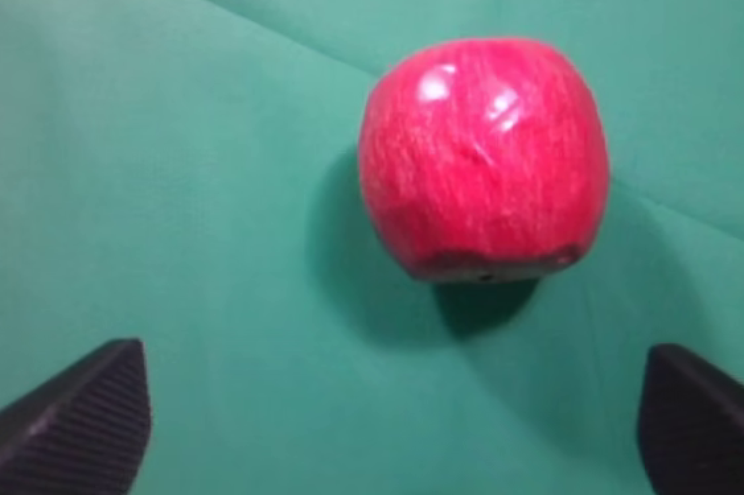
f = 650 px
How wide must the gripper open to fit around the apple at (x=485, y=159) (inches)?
2.8 inches.
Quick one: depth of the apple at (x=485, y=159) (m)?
0.168 meters.
